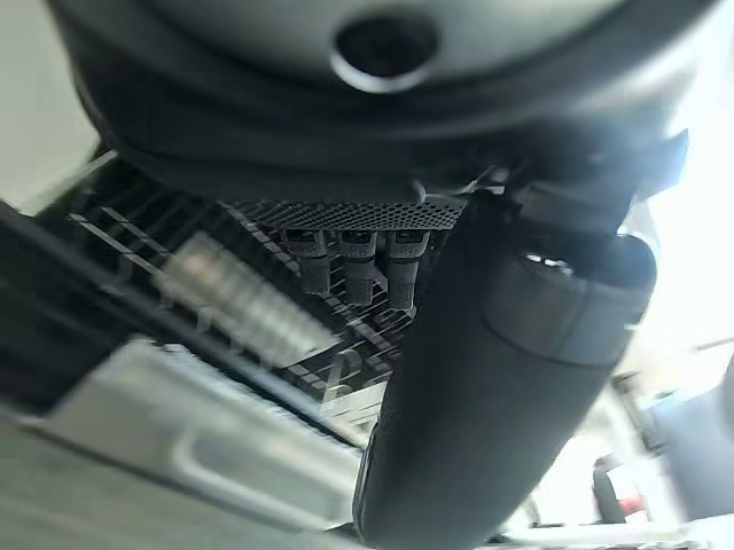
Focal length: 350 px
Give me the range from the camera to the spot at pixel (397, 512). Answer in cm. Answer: Relative to the camera, the spot at pixel (397, 512) sits at a depth of 8.9 centimeters.
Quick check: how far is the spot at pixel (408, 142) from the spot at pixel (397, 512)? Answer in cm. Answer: In the real scene, the spot at pixel (408, 142) and the spot at pixel (397, 512) are separated by 8.7 centimeters, point to point.
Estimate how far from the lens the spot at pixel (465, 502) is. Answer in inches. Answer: The camera sees the spot at pixel (465, 502) at a depth of 3.2 inches.
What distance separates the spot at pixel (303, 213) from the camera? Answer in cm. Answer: The spot at pixel (303, 213) sits 9.6 centimeters from the camera.
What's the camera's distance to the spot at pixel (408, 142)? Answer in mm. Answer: The distance between the lens and the spot at pixel (408, 142) is 54 millimeters.
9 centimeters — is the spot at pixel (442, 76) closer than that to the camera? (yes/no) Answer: Yes
